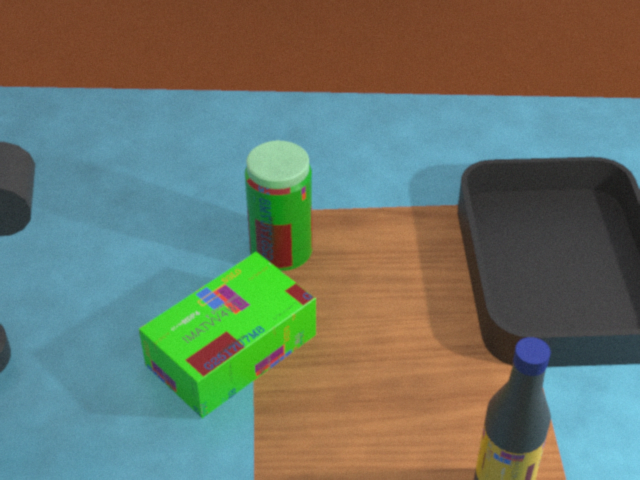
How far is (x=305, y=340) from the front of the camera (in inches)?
47.89

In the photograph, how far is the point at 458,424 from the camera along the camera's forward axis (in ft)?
3.734

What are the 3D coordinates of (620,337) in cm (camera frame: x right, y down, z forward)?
(33.6, 10.9, 116.1)

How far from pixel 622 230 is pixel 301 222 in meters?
0.427

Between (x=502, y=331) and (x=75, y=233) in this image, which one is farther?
(x=75, y=233)

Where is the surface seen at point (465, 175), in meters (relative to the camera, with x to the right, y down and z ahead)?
(0.189, -0.084, 1.350)

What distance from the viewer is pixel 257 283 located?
1.197 m

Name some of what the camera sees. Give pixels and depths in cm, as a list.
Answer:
- box [228, 333]: 114.4 cm
- bottle [517, 418]: 95.1 cm

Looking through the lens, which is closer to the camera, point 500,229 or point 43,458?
point 43,458

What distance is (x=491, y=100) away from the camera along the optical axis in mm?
1553

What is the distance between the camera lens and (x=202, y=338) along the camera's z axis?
3.737 ft

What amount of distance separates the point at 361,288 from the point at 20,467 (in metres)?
0.448

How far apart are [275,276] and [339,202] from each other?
224mm

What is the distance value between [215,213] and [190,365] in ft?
1.034

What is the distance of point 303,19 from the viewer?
3.078 metres

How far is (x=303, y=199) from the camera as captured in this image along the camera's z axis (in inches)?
48.34

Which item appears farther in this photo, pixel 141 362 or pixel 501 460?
pixel 141 362

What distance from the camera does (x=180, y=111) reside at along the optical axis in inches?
60.40
